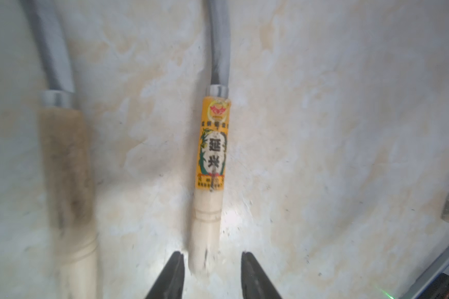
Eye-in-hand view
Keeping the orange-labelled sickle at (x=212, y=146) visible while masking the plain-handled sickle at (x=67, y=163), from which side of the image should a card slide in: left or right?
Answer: left
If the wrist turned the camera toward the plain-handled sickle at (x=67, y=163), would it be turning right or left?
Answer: left
